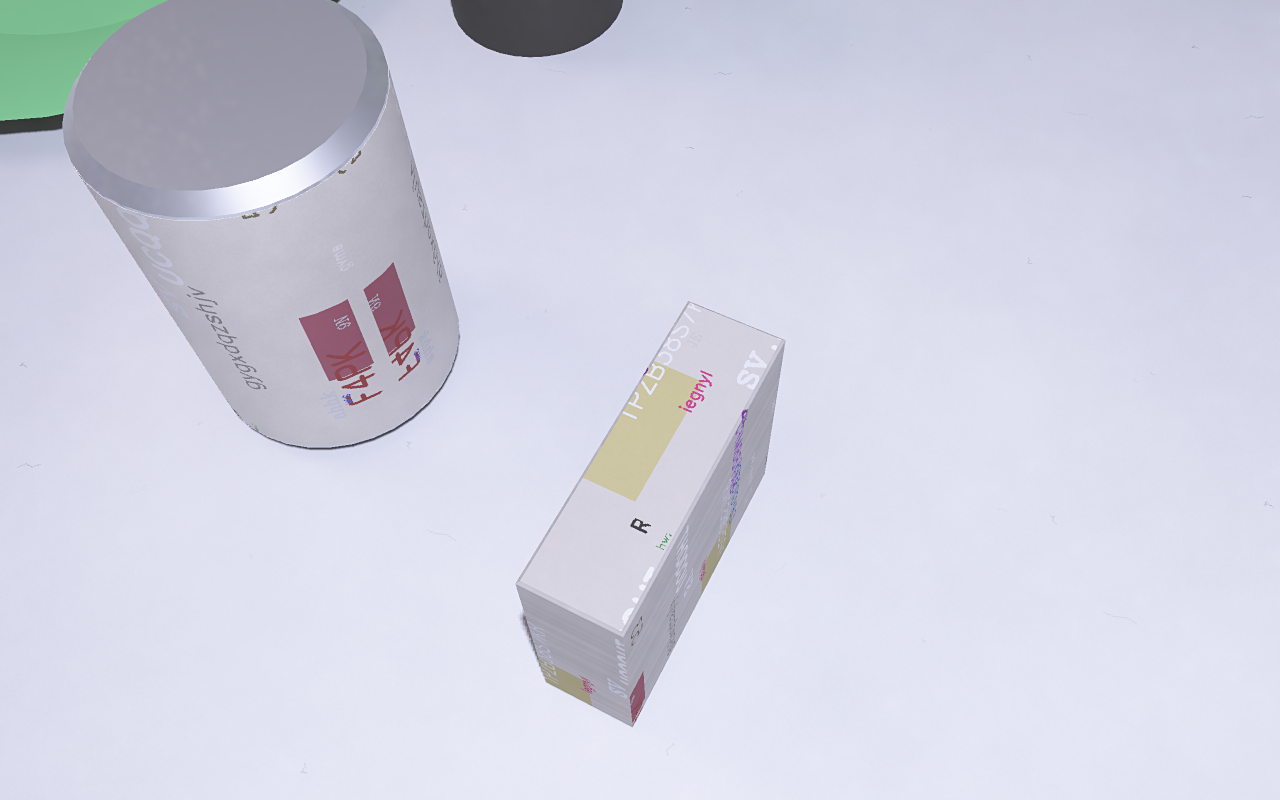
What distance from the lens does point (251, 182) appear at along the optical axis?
0.240 metres

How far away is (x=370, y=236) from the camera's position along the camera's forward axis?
0.269 metres

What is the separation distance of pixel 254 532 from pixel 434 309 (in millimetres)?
81

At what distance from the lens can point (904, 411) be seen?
33.4cm

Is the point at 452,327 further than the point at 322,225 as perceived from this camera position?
Yes

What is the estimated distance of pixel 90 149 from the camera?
0.246 metres

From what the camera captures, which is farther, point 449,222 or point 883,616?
point 449,222

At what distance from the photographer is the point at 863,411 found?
33.4 cm

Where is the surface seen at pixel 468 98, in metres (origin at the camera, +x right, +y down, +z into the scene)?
(-0.062, -0.108, 0.405)

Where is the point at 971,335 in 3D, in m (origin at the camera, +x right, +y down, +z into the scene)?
(0.102, -0.020, 0.347)

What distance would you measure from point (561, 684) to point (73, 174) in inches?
9.98

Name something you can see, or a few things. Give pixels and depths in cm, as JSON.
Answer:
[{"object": "can", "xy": [272, 209], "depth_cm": 24.3}]

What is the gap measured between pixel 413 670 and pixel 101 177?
0.467 feet

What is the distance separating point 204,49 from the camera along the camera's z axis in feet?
0.857

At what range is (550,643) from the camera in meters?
0.260

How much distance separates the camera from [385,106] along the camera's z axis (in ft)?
0.844

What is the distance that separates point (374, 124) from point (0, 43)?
9.85 inches

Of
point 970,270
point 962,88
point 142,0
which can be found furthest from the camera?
point 142,0
